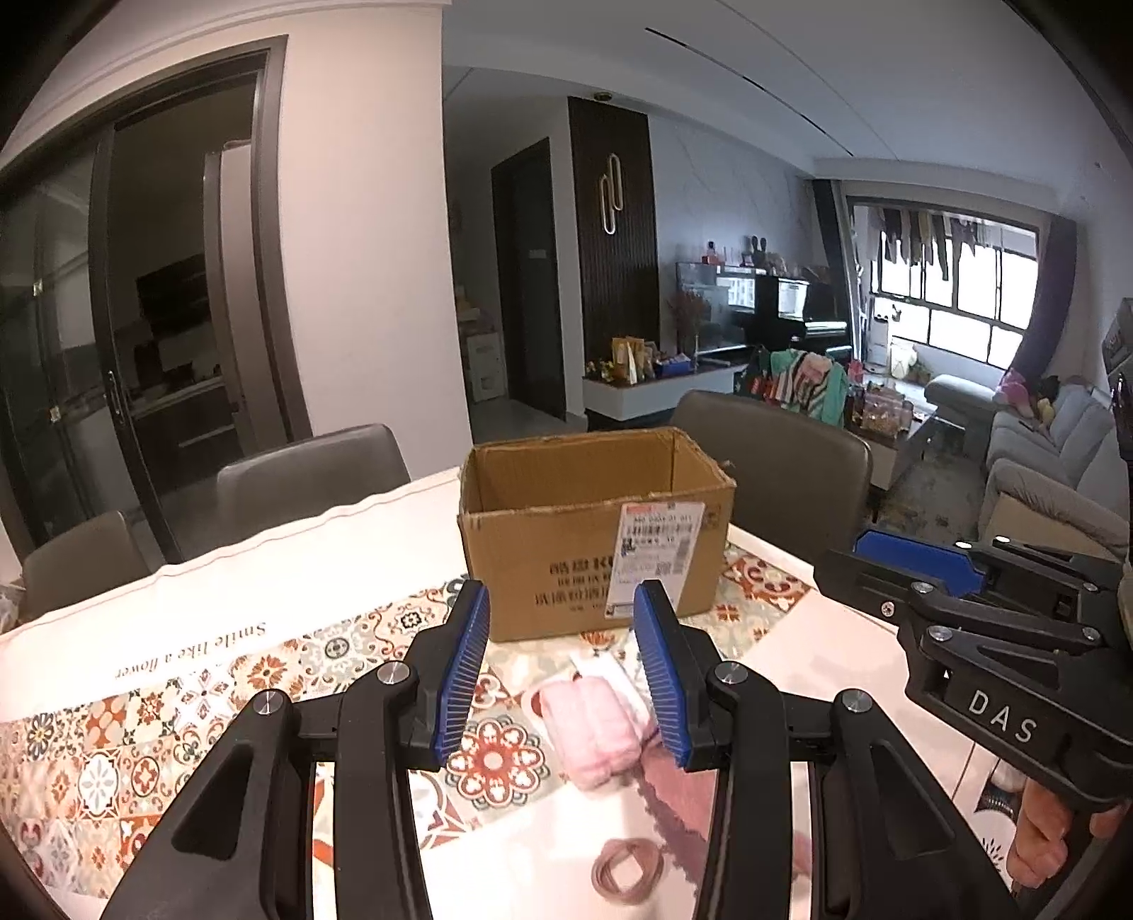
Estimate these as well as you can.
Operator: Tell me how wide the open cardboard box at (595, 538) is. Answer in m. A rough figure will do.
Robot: 0.23 m
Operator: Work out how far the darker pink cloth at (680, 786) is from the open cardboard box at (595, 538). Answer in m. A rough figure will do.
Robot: 0.21 m
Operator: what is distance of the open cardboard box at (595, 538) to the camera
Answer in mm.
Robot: 355 mm
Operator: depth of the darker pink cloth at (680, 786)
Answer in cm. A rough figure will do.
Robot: 25 cm
